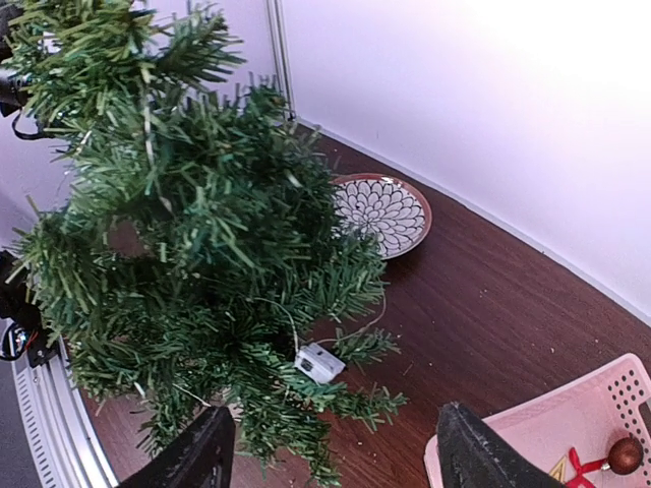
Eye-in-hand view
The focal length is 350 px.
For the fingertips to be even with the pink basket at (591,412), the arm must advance 143 mm.
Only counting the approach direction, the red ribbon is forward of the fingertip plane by 78 mm.
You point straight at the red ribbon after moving 306 mm right and 276 mm down.
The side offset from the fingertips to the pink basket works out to 337 mm right.
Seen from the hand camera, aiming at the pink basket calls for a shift down.
